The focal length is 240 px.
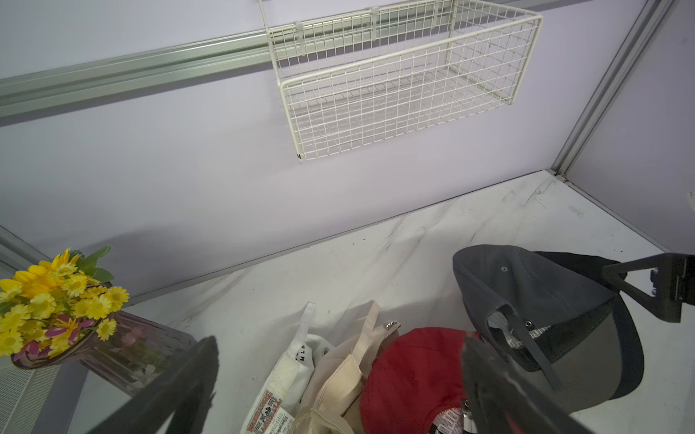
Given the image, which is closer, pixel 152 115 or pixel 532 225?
pixel 152 115

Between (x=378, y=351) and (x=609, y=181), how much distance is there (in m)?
0.700

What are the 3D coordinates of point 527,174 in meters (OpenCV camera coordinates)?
(0.522, -0.105, 0.685)

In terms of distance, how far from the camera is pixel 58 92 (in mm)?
295

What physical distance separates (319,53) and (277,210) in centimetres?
29.0

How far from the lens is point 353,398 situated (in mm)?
310

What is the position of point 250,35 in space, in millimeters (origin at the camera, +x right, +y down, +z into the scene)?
(-115, -211, 307)

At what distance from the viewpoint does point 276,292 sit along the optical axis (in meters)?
0.509

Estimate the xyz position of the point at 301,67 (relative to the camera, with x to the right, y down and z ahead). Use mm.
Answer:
(-57, -195, 345)

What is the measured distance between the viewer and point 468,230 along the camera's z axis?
22.04 inches

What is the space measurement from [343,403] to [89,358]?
0.308 metres

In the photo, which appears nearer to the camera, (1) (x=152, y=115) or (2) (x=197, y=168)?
(1) (x=152, y=115)

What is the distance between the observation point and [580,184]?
2.167ft

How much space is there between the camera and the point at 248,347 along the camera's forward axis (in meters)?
0.442

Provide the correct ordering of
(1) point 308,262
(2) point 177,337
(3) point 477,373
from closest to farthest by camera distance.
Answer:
(3) point 477,373 → (2) point 177,337 → (1) point 308,262

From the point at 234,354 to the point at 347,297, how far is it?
0.223 metres

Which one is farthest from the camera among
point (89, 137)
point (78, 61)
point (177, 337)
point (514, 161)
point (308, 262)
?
point (514, 161)

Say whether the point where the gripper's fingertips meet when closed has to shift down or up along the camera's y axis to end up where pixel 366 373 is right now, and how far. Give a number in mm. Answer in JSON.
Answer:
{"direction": "down", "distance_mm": 152}

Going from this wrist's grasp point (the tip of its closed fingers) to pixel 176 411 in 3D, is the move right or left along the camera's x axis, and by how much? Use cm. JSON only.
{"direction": "left", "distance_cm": 4.8}

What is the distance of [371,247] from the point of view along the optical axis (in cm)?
55.8

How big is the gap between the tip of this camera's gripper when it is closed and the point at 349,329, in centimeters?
38.0

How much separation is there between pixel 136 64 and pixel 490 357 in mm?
425

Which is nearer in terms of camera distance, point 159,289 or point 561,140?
point 159,289

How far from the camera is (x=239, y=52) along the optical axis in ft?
1.040

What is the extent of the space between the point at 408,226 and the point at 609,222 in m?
0.434

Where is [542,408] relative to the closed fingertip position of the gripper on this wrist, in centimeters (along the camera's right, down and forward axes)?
(5.2, -0.3, -3.2)

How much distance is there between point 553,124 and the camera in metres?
0.586
